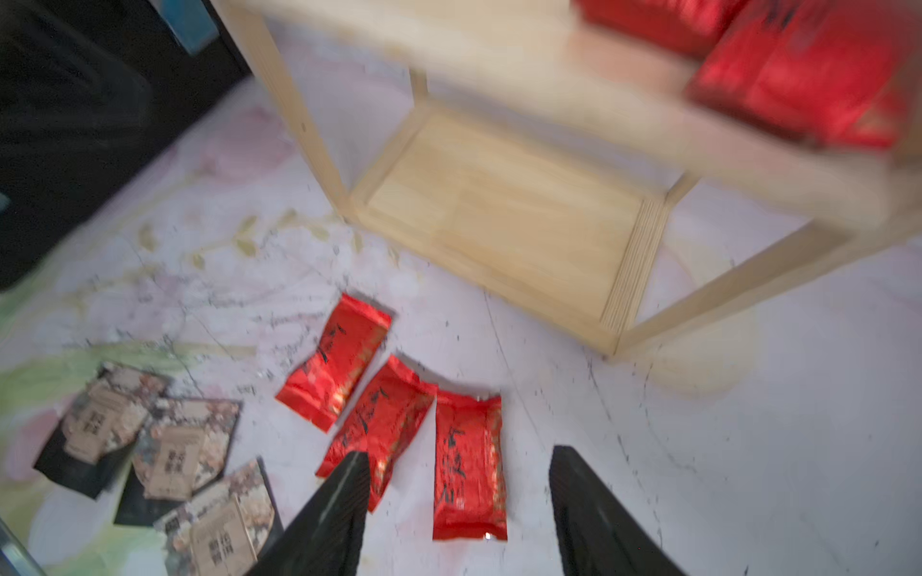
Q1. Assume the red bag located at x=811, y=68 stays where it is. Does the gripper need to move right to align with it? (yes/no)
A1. Yes

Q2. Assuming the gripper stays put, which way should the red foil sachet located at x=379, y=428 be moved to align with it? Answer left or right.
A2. Right

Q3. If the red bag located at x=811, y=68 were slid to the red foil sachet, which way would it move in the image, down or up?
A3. Down

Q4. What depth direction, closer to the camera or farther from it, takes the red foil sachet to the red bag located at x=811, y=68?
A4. Closer

